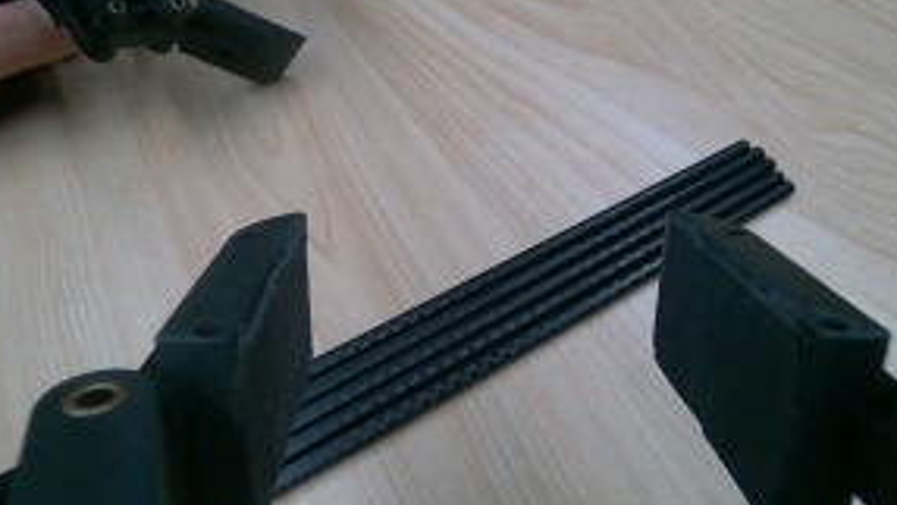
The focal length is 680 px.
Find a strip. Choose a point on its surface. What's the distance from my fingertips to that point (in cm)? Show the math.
Where the fingertips would meet: at (479, 265), depth ≈ 11.2 cm
Strip: at (547, 293), depth ≈ 18.9 cm
Ahead = object depth − fingertip depth = 18.9 − 11.2 = 7.7 cm
Right of the fingertips ≈ 2.5 cm
Down from the fingertips ≈ 1.3 cm
Distance = √(ahead² + right² + down²) = √(7.7² + 2.5² + 1.3²) = 8.2 cm
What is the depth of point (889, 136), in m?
0.207
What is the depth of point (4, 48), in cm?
23.2
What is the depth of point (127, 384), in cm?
6.5
